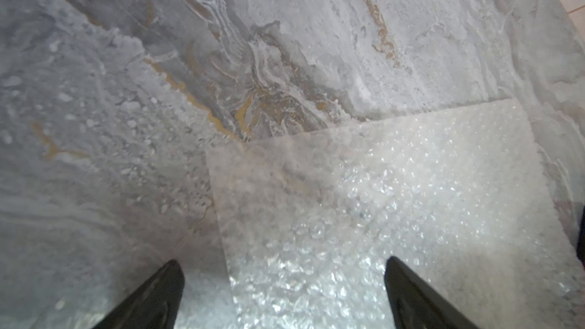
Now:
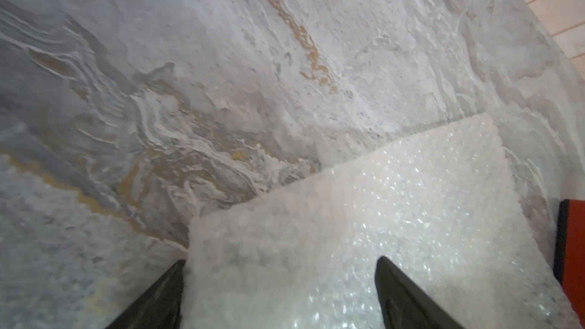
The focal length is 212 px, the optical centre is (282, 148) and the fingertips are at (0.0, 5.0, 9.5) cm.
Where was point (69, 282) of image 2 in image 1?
[199, 182]
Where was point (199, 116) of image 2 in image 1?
[295, 68]
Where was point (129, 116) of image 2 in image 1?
[246, 59]
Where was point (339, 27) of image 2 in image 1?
[405, 10]
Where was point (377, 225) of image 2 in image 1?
[411, 185]
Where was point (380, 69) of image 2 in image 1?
[435, 53]
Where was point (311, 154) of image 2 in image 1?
[376, 116]
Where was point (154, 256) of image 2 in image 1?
[256, 175]
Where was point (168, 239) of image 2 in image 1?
[267, 164]
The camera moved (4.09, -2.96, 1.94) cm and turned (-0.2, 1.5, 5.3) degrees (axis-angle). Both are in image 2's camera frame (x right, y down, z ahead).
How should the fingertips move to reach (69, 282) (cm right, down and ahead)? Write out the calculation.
Match in image 1: (199, 182)
Lens distortion: small
Corrected for the turn = (199, 182) rotated by (0.2, -1.5, -5.3) degrees = (196, 189)
Disparity in x = 196 − 69 = 127 px
Pixels from centre = 196 − 282 = -86 px
Depth = (focal length × move right − pixels from centre × move ahead) ÷ disparity = (212 × 4.09 − (-86) × 1.94) ÷ 127 = (867.08 − (-166.84)) ÷ 127 = 1033.92 ÷ 127 = 8.1 cm
Right of the camera ≈ -8.2 cm
Down from the camera ≈ 4.9 cm
Offset = (right, down, depth) − fingertips = (-8.2, 4.9, 8.1) − (0.0, 5.0, 9.5) = (-8.2, -0.1, -1.4) cm
Would the fingertips close on that exact spot? no
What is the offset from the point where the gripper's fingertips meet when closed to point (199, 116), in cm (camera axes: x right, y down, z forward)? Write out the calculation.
Match in image 1: (295, 68)
Lens distortion: small
Corrected for the turn = (295, 68) rotated by (0.2, -1.5, -5.3) degrees = (282, 67)
Disparity in x = 282 − 199 = 83 px
Pixels from centre = 282 − 282 = 0 px
Depth = (focal length × move right − pixels from centre × move ahead) ÷ disparity = (212 × 4.09 − 0 × 1.94) ÷ 83 = (867.08 − 0) ÷ 83 = 867.08 ÷ 83 = 10.4 cm
Right of the camera ≈ -4.1 cm
Down from the camera ≈ -1.4 cm
Offset = (right, down, depth) − fingertips = (-4.1, -1.4, 10.4) − (0.0, 5.0, 9.5) = (-4.1, -6.4, 0.9) cm
Would the fingertips close on that exact spot? no
